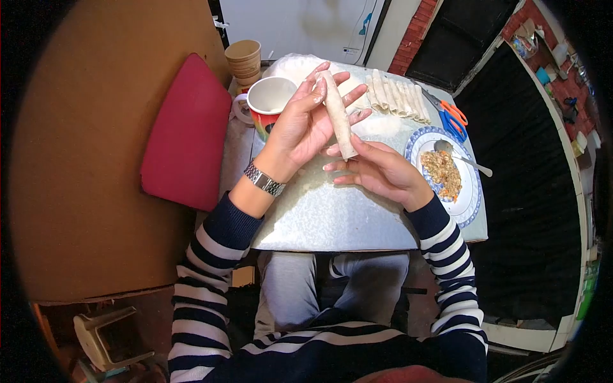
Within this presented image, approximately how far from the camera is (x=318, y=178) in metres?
0.328

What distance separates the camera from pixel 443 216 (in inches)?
9.93

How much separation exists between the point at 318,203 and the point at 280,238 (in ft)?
0.270

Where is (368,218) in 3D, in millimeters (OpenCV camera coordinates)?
(103, 43, 313)

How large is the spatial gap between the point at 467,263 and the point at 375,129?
315 mm

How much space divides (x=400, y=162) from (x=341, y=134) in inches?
3.26

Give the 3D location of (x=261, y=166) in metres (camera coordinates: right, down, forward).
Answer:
(-0.055, -0.032, 0.231)

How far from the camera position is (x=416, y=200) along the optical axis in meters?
0.248

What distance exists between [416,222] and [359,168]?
12.5 centimetres

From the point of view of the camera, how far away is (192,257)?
0.224 m

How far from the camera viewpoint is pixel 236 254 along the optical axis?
252mm

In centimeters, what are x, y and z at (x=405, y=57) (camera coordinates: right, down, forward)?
(52.6, -72.0, 76.1)

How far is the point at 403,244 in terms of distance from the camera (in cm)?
30.2

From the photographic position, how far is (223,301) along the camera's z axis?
0.214 meters

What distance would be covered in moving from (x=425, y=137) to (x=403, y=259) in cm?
26.0

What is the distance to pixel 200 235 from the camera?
230mm

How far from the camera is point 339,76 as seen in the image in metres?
0.210

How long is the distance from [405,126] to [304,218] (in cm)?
29.4
